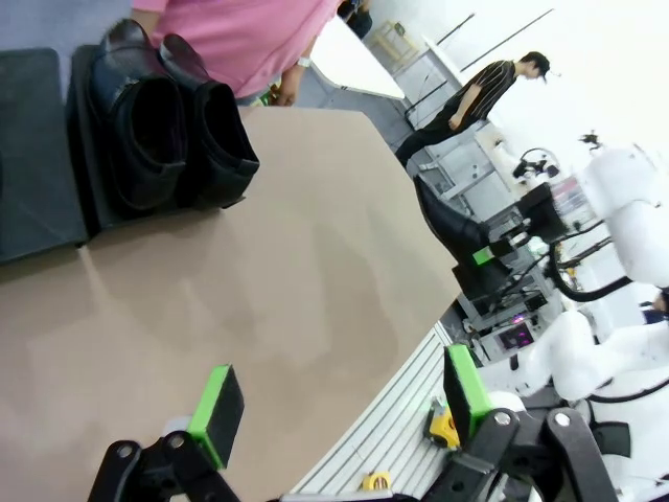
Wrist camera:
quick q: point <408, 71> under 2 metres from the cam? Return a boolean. False
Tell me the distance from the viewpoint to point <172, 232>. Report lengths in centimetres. About 48.3 centimetres.
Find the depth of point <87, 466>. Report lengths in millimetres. About 278 millimetres.
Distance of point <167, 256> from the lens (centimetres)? About 46.2 centimetres.
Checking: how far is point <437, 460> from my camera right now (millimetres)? About 815 millimetres.
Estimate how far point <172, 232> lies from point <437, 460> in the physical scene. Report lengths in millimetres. About 780 millimetres.
